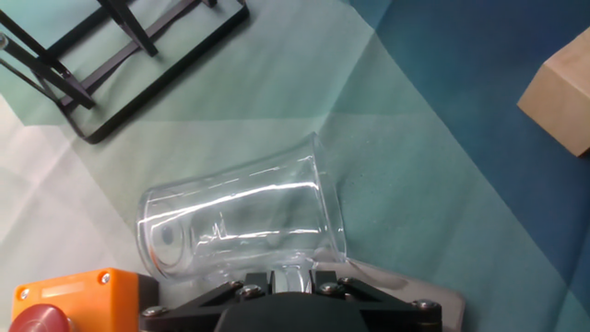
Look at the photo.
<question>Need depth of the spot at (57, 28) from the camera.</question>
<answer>It's roughly 446 mm from the lens.</answer>
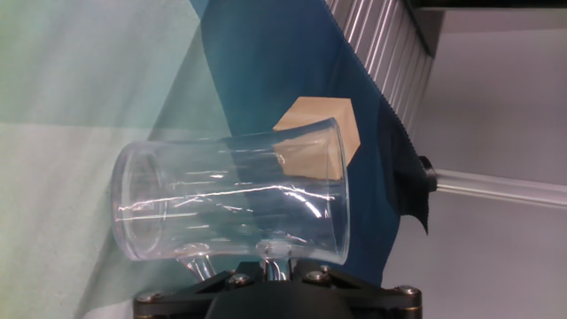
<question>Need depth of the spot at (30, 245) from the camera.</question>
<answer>It's roughly 223 mm from the lens.</answer>
